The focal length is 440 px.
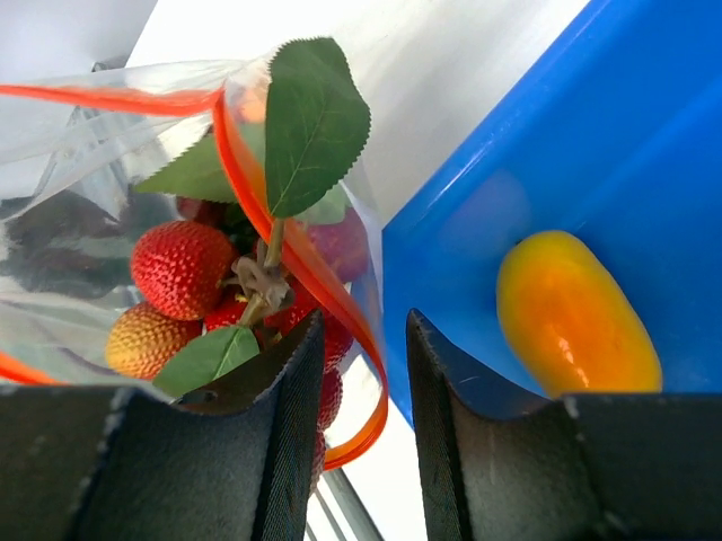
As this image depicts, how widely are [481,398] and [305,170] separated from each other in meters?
0.09

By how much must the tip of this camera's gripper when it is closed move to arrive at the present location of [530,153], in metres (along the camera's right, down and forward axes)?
(0.073, -0.069, 0.042)

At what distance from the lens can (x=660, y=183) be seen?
243 mm

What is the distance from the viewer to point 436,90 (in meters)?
0.32

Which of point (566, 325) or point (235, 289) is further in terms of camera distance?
point (566, 325)

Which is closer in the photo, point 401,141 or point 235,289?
point 235,289

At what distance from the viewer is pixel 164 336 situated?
0.17m

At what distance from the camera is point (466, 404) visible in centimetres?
7.0

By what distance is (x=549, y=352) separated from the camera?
23.0 centimetres

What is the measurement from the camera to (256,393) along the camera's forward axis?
0.255ft

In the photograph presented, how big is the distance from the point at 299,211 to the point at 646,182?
0.694ft

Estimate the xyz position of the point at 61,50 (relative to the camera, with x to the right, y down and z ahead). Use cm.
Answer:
(-38.7, -28.4, 55.4)

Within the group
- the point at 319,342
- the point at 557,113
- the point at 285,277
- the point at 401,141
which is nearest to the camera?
the point at 319,342

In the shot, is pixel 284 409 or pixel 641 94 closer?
pixel 284 409

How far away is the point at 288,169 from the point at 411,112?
22.1 cm

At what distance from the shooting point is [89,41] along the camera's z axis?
56.2cm

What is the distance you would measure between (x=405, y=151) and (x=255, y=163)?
0.720 feet

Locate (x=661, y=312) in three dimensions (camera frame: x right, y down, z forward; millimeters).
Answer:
(165, 22, 243)

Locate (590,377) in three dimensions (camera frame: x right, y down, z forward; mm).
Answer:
(113, 52, 221)

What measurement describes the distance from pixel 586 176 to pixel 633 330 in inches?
3.36

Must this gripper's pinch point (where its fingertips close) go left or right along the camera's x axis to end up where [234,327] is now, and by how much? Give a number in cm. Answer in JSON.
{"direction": "left", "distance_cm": 4.4}

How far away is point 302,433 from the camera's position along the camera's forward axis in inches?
3.87

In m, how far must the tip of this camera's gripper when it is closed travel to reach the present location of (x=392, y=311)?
0.07

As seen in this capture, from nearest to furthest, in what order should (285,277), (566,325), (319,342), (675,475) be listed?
(675,475) < (319,342) < (285,277) < (566,325)

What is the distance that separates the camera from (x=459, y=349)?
0.10 metres

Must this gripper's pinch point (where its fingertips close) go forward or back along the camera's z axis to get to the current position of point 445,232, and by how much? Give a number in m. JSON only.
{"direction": "forward", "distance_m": 0.059}

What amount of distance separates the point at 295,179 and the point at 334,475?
0.990ft
